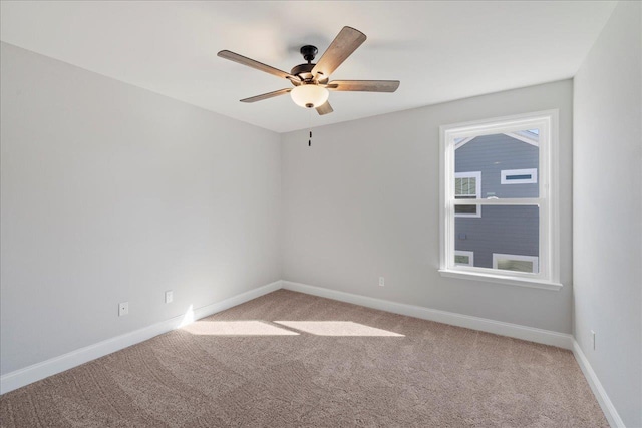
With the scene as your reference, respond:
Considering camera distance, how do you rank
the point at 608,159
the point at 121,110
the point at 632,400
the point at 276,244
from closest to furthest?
the point at 632,400
the point at 608,159
the point at 121,110
the point at 276,244

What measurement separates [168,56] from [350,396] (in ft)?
9.47

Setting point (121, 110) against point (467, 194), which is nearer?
point (121, 110)

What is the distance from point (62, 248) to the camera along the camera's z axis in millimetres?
2340

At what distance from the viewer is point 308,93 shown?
77.7 inches

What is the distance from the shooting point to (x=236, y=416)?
1.87 m

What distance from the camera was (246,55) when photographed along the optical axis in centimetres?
224

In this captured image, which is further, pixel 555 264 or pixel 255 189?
pixel 255 189

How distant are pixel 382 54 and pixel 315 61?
1.71ft

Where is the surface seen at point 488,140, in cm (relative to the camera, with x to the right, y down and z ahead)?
(182, -80, 316)

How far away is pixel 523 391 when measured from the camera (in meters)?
2.11

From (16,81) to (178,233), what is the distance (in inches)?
67.9

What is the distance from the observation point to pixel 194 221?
3.37m

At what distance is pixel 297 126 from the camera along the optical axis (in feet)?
14.0

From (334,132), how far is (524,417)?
11.4 ft

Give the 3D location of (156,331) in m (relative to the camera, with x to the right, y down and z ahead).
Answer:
(-1.69, 1.21, 2.99)

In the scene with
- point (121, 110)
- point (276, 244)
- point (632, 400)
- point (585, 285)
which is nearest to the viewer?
point (632, 400)

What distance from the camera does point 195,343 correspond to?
285 cm

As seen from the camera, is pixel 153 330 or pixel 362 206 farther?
pixel 362 206

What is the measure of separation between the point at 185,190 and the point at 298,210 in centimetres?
171

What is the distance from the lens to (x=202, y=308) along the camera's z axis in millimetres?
3461

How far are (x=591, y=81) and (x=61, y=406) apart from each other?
14.4 ft

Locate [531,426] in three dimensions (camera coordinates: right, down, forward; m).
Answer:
(1.29, 1.30, 1.78)
